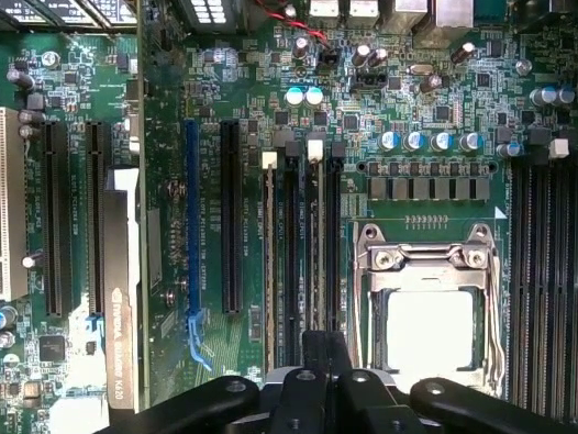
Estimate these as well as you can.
### Distance of the ram @ (x=334, y=262) relative to the motherboard @ (x=435, y=109)? [centimeters]
about 9.0 cm

### Distance of point (x=549, y=222) relative to the silver processor socket @ (x=429, y=318)? [centimeters]
about 7.9 cm

### Distance of point (x=2, y=433) relative to point (x=181, y=403)? [centimeters]
about 17.1 cm

### Distance of point (x=430, y=100) relative to point (x=175, y=49)? [centimeters]
about 12.2 cm

### Distance of point (x=492, y=188) relative to point (x=52, y=255)? [centimeters]
about 21.4 cm

### How far away does the silver processor socket @ (x=429, y=318) sit from the point where this was shot? [centimeters]
about 21.0 cm

